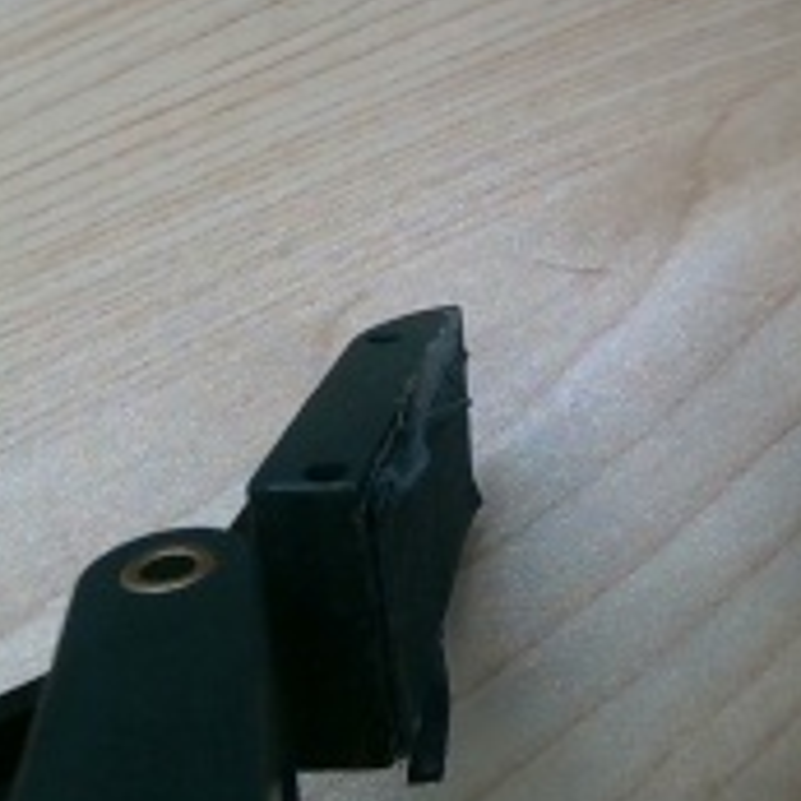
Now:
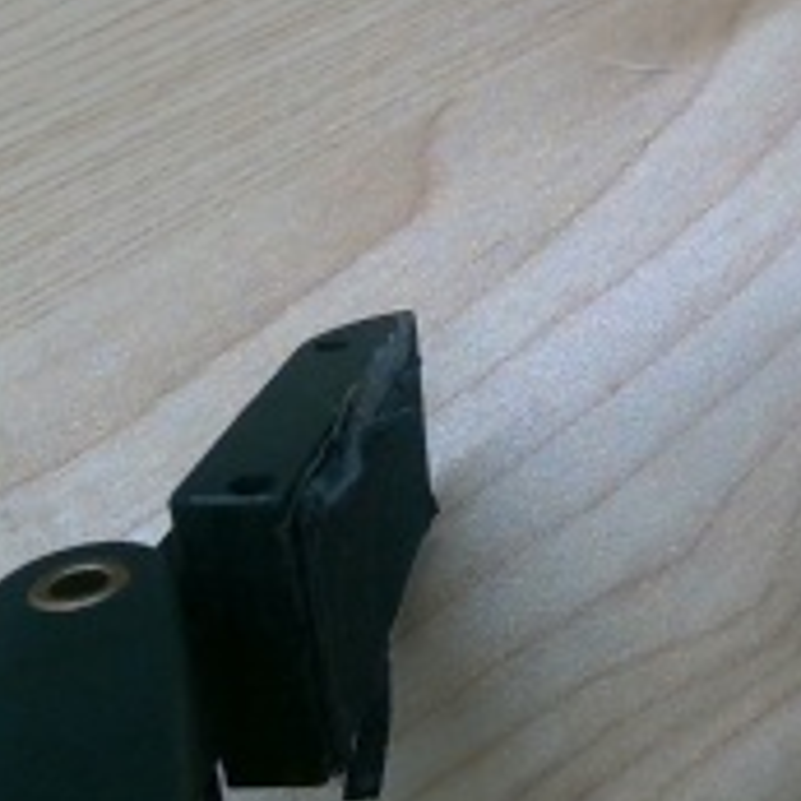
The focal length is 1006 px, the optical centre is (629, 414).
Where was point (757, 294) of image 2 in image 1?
[669, 556]
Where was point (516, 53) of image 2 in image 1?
[440, 239]
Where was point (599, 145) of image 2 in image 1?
[516, 359]
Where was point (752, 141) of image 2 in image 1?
[687, 364]
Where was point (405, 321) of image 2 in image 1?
on the gripper
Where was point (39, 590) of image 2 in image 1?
on the gripper
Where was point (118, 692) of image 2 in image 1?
on the gripper
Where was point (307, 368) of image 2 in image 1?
on the gripper
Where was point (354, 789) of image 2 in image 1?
on the gripper
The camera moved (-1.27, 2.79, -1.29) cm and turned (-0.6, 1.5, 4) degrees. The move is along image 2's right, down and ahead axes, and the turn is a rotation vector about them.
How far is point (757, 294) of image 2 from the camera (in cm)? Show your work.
In image 1: (669, 556)
Lens distortion: small
With the camera's turn undone = (669, 556) rotated by (0.6, -1.5, -4) degrees = (652, 543)
Shift in y = 543 - 294 = 249 px
Pixels from centre = 543 - 414 = 129 px
Depth = (focal length * move down - pixels from centre * move ahead) / shift = (1006 * 2.79 - 129 * (-1.29)) / 249 = (2806.74 - (-166.41)) / 249 = 2973.15 / 249 = 11.9 cm
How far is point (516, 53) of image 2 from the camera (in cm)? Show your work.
In image 1: (440, 239)
Lens distortion: small
With the camera's turn undone = (440, 239) rotated by (0.6, -1.5, -4) degrees = (400, 242)
Shift in y = 242 - 53 = 189 px
Pixels from centre = 242 - 414 = -172 px
Depth = (focal length * move down - pixels from centre * move ahead) / shift = (1006 * 2.79 - (-172) * (-1.29)) / 189 = (2806.74 - 221.88) / 189 = 2584.86 / 189 = 13.7 cm
